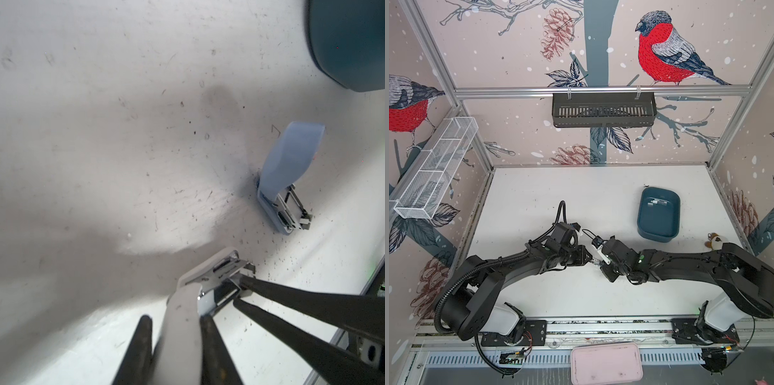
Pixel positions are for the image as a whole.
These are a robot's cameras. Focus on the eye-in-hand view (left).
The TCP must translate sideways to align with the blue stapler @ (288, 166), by 0.061 m right.
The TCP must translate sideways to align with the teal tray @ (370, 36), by 0.148 m right.
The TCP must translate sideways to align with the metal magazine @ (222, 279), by 0.028 m right.
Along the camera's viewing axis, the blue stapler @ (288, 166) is 0.126 m out.
